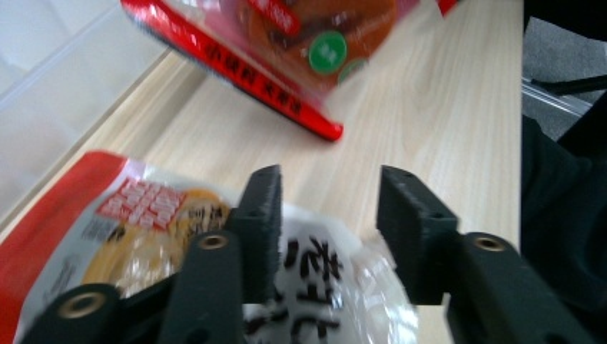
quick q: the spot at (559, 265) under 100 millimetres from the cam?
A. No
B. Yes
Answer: A
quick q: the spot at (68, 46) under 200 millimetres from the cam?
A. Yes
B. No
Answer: A
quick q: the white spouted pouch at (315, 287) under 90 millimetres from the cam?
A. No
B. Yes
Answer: A
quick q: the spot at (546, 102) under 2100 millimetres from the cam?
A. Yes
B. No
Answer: A
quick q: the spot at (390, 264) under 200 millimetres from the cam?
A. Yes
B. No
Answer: A
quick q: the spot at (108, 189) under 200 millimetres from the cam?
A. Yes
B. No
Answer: A
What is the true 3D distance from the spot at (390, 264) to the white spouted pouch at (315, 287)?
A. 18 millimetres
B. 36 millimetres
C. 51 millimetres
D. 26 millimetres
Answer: B
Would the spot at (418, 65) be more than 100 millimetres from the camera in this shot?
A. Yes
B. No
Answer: A
